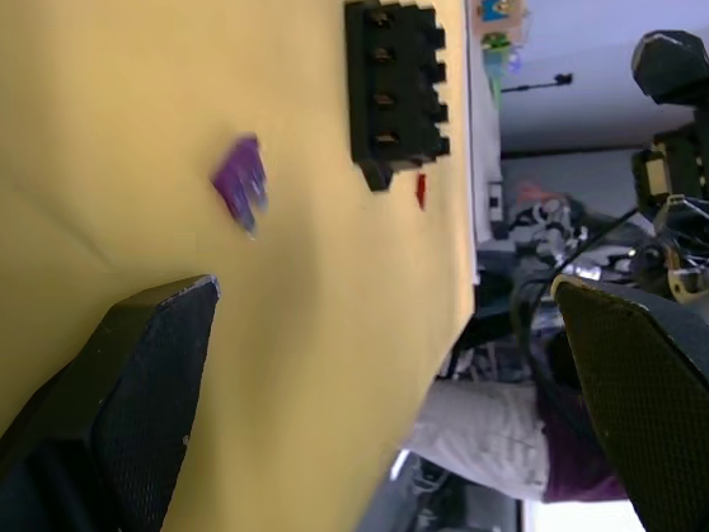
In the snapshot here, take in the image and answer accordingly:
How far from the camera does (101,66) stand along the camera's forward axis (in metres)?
0.079

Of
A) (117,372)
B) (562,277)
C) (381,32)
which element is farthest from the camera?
(381,32)

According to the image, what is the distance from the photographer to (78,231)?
0.247 feet

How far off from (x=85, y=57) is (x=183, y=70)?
0.074ft

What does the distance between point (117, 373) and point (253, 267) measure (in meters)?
0.058

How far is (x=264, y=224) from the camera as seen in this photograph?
0.401ft

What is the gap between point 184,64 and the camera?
97mm

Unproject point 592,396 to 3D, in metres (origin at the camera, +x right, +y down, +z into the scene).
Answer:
(0.042, 0.023, 0.089)

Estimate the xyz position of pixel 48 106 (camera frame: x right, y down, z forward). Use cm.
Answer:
(-4.5, -2.4, 7.1)

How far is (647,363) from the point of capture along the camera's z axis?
73 mm

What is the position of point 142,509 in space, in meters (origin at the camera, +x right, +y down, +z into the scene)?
(-0.028, 0.033, 0.066)

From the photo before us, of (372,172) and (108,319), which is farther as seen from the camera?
(372,172)

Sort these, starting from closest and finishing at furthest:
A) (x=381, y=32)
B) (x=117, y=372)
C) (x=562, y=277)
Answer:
(x=117, y=372)
(x=562, y=277)
(x=381, y=32)

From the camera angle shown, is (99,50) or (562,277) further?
(562,277)

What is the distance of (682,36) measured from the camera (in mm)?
235

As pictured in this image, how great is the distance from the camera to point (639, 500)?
0.246 feet

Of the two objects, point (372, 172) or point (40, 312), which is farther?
point (372, 172)

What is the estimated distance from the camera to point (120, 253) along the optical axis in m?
0.083

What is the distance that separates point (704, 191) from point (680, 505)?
0.244 metres

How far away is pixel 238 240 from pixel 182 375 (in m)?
0.040

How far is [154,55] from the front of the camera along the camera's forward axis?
90 mm

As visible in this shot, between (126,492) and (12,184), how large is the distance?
0.044 metres

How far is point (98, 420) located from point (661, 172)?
289 mm
